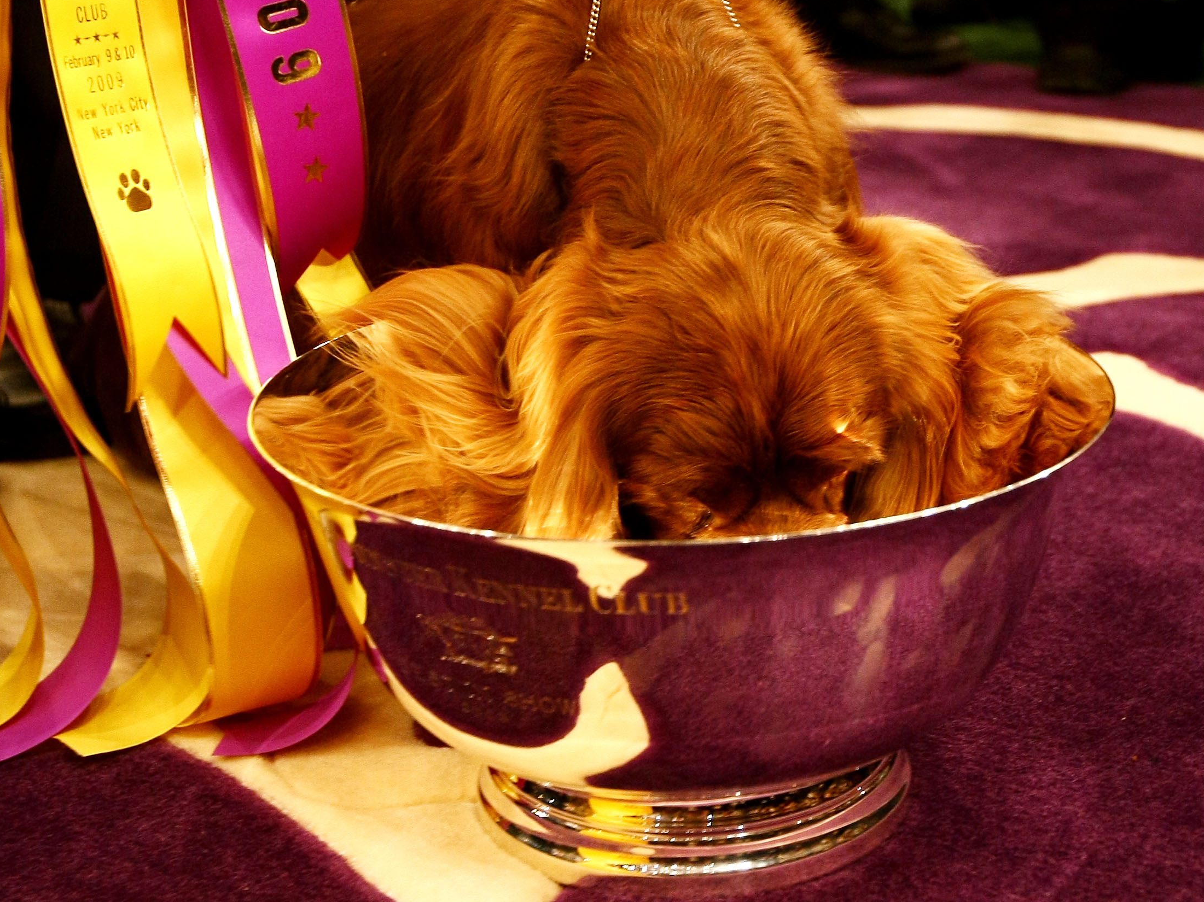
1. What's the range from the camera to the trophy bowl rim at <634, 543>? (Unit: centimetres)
88.9
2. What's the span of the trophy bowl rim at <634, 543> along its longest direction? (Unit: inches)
13.8
